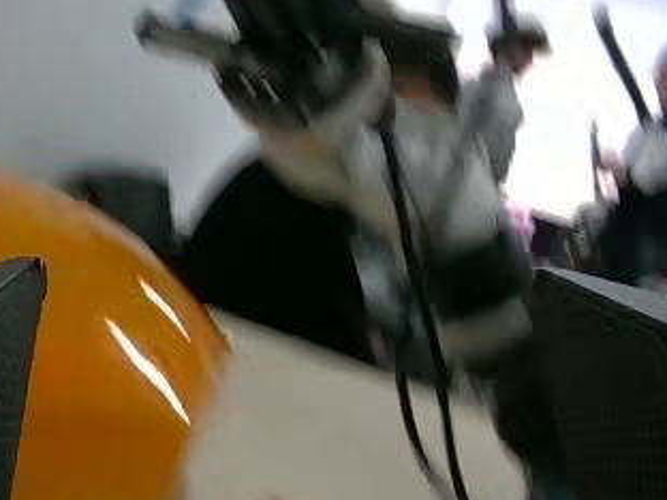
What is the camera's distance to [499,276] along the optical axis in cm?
41.7

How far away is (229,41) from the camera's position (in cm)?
32.8

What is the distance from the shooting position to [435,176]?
395 millimetres

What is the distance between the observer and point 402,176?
0.39 m

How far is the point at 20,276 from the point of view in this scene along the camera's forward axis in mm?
94

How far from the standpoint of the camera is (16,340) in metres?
0.09

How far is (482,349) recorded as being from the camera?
0.43 m

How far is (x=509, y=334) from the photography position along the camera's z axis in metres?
0.42
